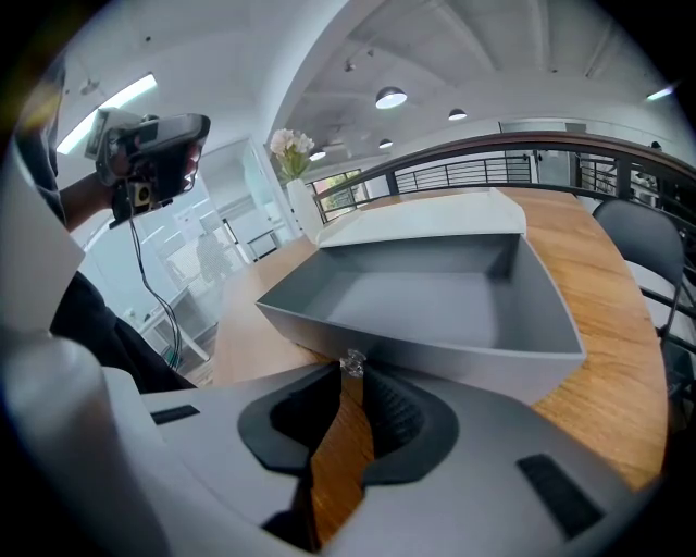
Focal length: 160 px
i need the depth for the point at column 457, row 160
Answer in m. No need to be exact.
4.3
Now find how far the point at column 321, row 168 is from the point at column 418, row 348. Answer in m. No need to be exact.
6.3
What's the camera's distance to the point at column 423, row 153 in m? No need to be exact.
0.8
